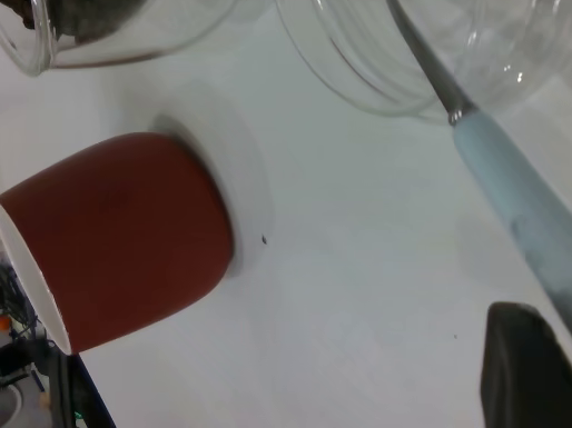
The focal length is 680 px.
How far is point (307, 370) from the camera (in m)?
0.331
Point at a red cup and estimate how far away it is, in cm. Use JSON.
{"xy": [117, 236], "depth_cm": 29.5}
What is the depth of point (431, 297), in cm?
22.8
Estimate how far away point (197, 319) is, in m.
0.434
